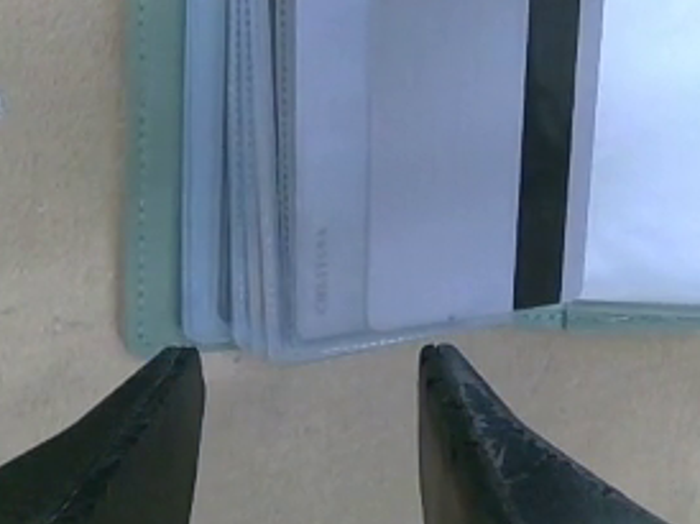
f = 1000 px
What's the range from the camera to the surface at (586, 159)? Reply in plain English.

That's 0.216 m.

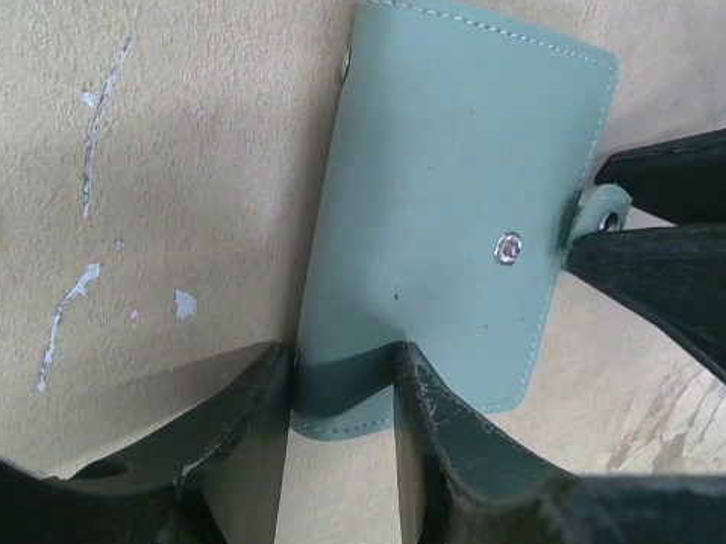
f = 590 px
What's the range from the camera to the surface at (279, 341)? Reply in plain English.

That's 0.152 m.

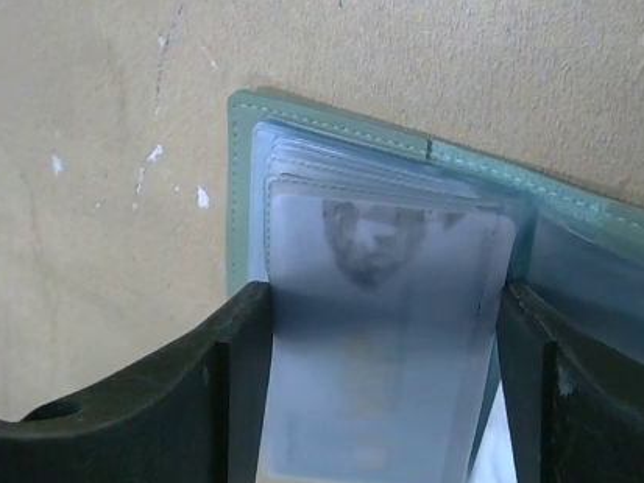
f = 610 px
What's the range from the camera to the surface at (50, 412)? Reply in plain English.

That's 0.078 m.

